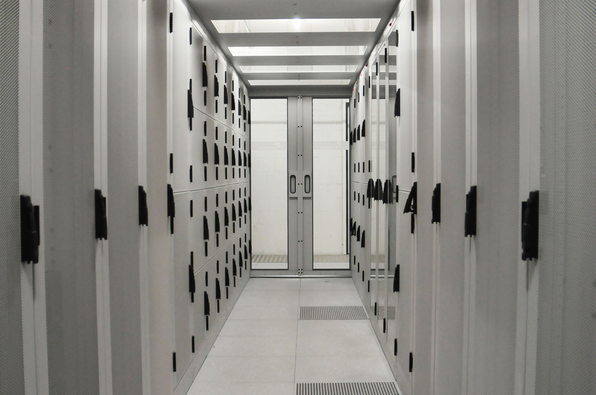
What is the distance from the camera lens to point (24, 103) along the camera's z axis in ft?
3.68

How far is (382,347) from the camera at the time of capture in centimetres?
335

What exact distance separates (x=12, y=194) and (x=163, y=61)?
1.45 metres

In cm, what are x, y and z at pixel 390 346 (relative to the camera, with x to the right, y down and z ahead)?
(71, 115, 301)

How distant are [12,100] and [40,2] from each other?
34 centimetres

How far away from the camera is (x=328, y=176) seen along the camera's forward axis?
5965 millimetres

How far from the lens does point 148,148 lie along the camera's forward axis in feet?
6.97

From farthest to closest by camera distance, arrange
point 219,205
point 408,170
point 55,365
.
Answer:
point 219,205
point 408,170
point 55,365

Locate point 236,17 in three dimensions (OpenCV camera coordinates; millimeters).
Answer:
(-489, -1424, 3086)

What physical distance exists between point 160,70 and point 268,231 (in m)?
3.94

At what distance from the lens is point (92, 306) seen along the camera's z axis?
1.50m

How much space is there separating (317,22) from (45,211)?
2883 millimetres

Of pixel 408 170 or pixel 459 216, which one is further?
pixel 408 170

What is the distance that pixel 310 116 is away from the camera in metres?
5.93

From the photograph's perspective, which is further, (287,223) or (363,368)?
(287,223)

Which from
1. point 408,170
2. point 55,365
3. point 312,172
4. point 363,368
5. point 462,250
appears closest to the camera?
point 55,365

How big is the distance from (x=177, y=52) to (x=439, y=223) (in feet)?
6.27

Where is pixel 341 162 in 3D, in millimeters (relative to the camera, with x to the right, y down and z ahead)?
(661, -525, 5938)

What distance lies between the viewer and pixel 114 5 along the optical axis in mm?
1706

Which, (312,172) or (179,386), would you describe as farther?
(312,172)

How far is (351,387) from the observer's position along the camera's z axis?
2734 mm

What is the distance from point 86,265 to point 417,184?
1723mm

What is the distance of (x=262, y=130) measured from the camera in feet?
19.4
